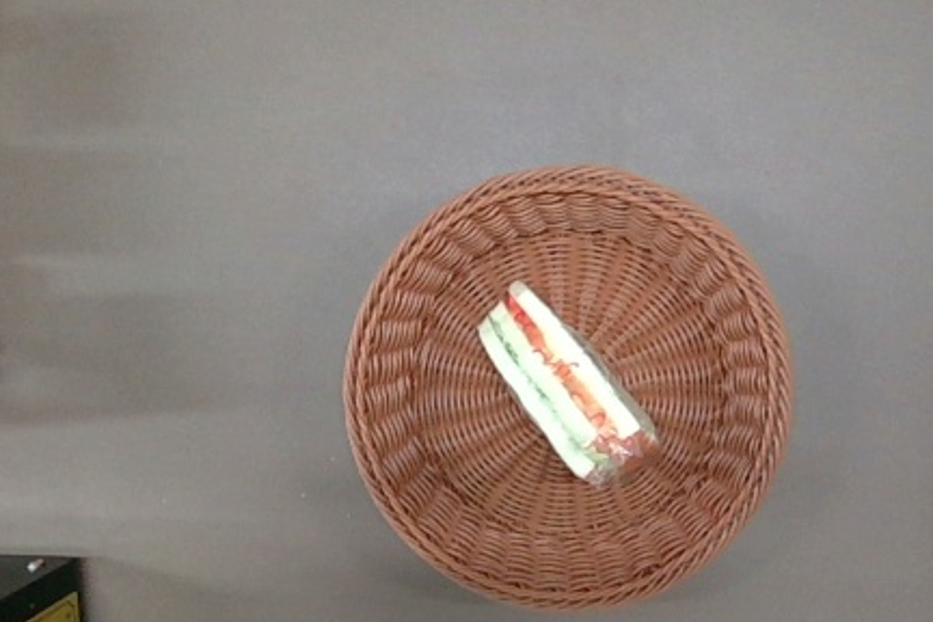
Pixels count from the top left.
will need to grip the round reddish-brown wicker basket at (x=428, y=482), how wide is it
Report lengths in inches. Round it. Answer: Maybe 12 inches.
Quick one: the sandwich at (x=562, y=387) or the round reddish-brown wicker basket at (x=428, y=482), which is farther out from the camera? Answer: The round reddish-brown wicker basket, it's more distant.
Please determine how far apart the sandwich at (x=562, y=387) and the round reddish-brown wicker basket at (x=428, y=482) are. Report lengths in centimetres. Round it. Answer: Roughly 15 centimetres.
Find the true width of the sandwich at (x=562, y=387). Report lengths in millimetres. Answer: 53 millimetres or so.
